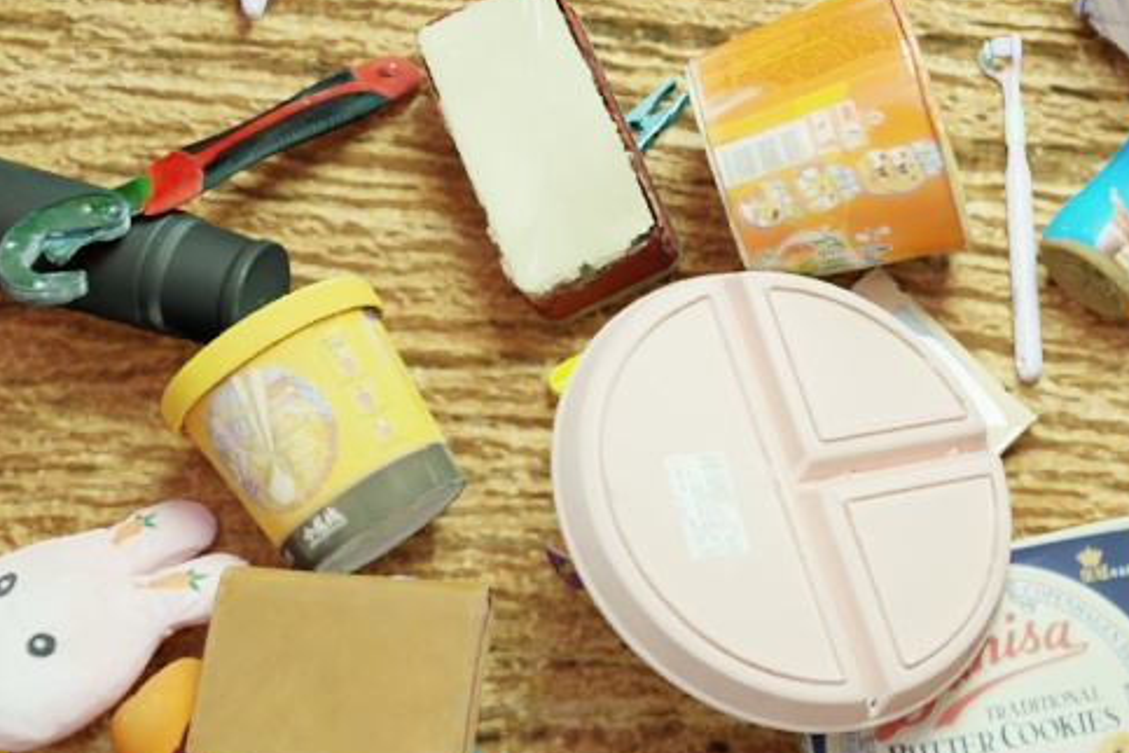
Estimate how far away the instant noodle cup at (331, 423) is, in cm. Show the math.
Edges: (245, 317), (397, 547)
Actual size across the line of sight ≈ 13.4 cm
Size in pixels = √((397 - 245)² + (547 - 317)²) = 276 px
Focal length ≈ 2140 px
Depth = focal length × actual size / size in pixels = 2140 × 13.4 / 276 = 103.9 cm
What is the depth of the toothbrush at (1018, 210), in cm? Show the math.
Edges: (997, 36), (1027, 384)
Actual size across the line of sight ≈ 18.2 cm
Size in pixels = √((1027 - 997)² + (384 - 36)²) = 349 px
Depth = focal length × actual size / size in pixels = 2140 × 18.2 / 349 = 111.6 cm
